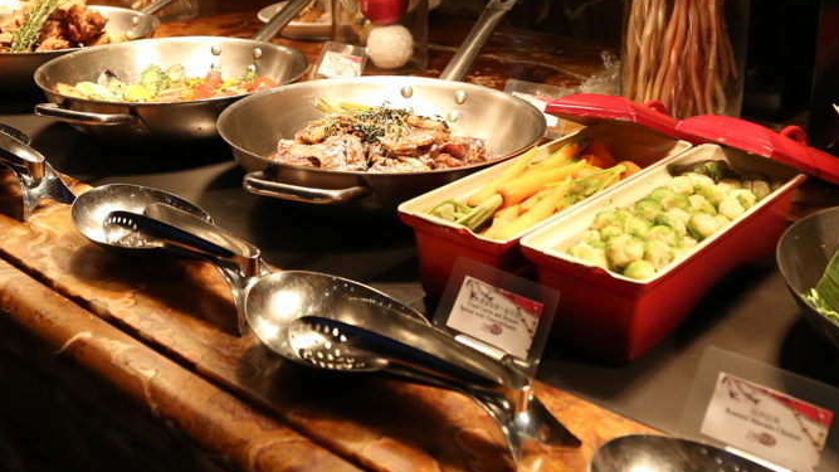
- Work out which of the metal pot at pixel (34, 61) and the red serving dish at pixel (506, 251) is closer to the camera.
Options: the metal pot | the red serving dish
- the red serving dish
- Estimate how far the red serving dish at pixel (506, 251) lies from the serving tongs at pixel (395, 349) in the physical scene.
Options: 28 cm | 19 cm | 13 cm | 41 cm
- 13 cm
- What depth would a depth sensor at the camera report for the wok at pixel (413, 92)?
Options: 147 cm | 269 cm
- 147 cm
